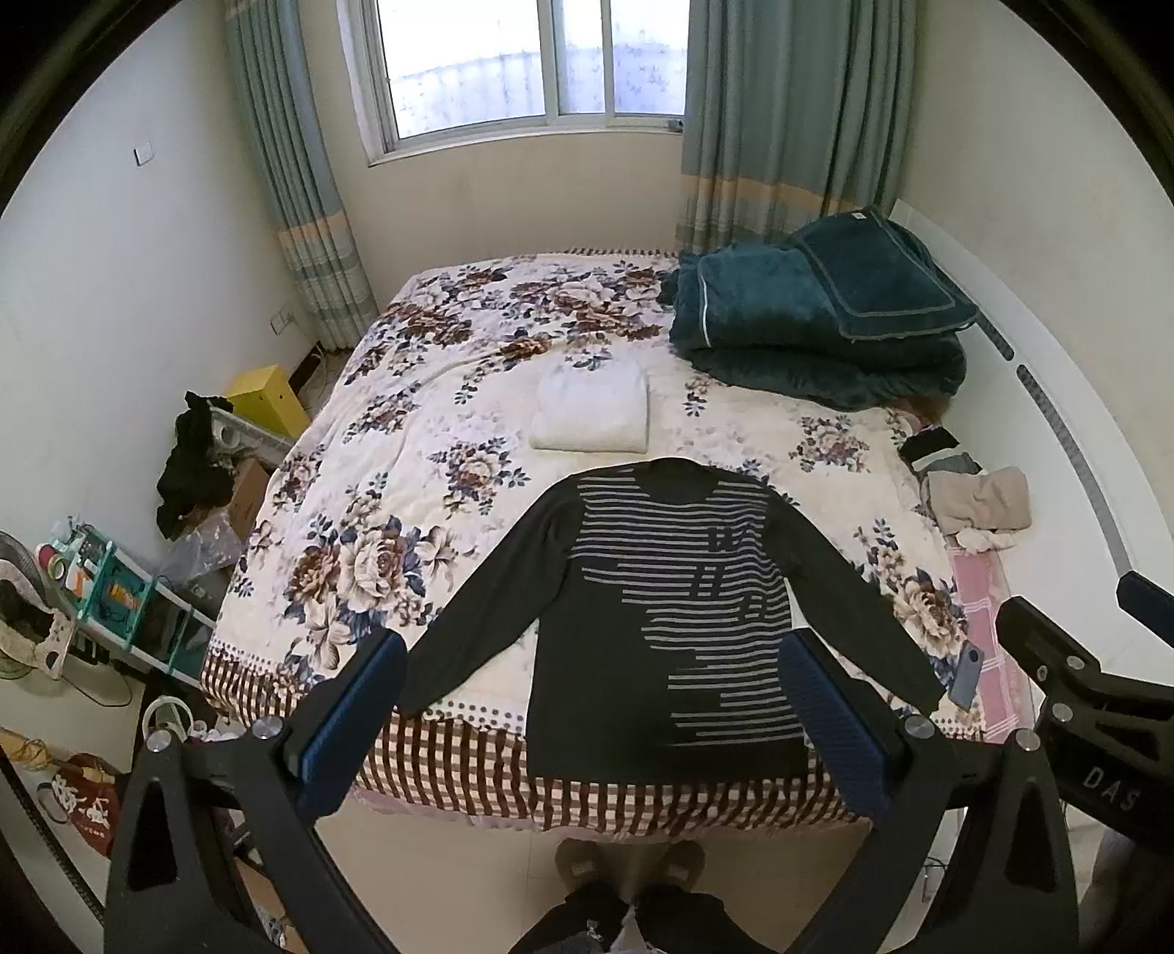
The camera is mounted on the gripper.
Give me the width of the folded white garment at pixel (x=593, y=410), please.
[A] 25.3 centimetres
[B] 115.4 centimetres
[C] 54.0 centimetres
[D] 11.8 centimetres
A
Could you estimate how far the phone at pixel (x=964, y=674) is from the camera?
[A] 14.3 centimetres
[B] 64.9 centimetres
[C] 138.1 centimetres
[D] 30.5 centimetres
B
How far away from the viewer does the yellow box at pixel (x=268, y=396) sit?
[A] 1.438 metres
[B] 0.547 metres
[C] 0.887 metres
A
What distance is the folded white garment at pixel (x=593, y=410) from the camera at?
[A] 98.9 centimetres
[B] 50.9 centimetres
A
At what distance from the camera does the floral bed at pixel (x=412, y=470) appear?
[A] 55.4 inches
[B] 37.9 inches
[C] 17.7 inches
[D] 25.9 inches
B
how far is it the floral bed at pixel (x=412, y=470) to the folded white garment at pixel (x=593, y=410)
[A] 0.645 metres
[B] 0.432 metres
B
